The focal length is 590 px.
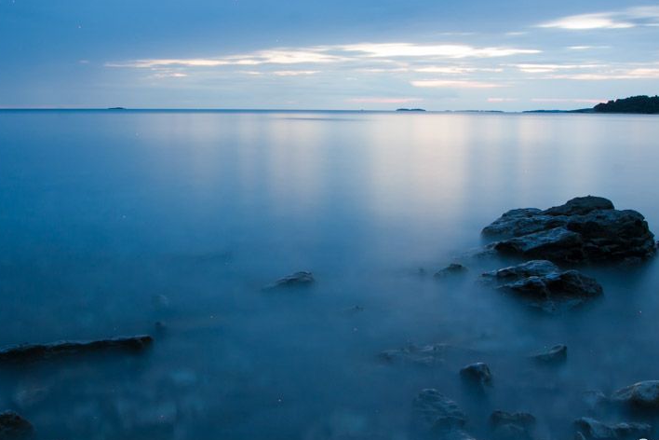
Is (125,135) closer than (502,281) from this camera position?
No

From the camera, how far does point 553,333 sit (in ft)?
26.8

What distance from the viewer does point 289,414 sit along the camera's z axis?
6145 millimetres

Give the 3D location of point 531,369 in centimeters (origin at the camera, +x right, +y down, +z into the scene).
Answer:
(238, 175, 704)

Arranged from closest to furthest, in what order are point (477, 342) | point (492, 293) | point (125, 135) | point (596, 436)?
1. point (596, 436)
2. point (477, 342)
3. point (492, 293)
4. point (125, 135)

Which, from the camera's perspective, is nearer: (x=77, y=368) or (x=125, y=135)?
(x=77, y=368)

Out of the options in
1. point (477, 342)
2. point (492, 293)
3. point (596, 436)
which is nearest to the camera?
point (596, 436)

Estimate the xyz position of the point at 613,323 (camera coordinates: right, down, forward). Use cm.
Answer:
(411, 150, 866)

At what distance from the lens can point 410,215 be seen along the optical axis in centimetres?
1716

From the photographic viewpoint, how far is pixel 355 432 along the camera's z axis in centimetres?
578

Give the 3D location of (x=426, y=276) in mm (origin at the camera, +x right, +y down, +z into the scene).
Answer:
(1795, 1036, 10976)

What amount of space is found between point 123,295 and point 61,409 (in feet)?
12.3

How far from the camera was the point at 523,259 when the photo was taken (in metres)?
11.8

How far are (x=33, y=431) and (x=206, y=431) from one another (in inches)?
64.2

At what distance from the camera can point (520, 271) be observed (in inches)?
403

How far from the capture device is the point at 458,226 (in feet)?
51.4

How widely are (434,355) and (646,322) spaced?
3.66m

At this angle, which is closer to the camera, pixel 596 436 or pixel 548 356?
pixel 596 436

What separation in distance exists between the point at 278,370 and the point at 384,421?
1.68 m

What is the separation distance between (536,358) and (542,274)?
301 centimetres

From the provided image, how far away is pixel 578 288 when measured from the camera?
951 centimetres

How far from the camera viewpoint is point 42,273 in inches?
425

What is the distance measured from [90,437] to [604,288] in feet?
27.9
